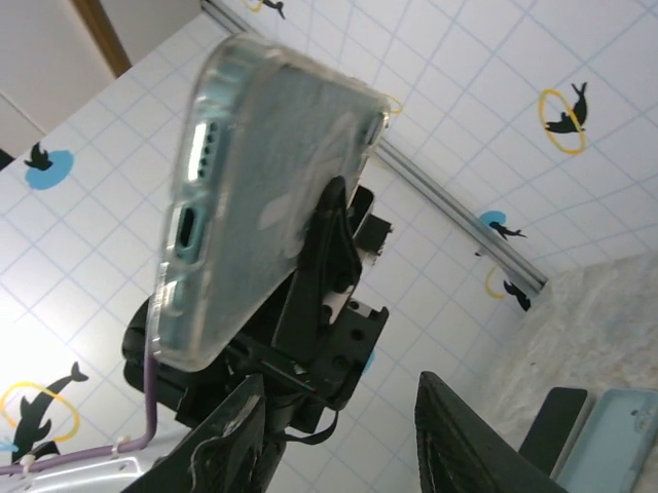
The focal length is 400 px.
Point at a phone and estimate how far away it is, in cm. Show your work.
Pixel: (280, 123)
Opposite edges: (169, 365), (311, 60)
Size in pixels = √((311 - 169)² + (365 - 60)²) = 336 px
True size ≈ 7.6 cm
Distance from the camera = focal length × true size / size in pixels = 400 × 7.6 / 336 = 9.0 cm
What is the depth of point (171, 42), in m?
0.860
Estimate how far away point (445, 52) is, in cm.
59.4
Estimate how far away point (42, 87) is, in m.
1.946
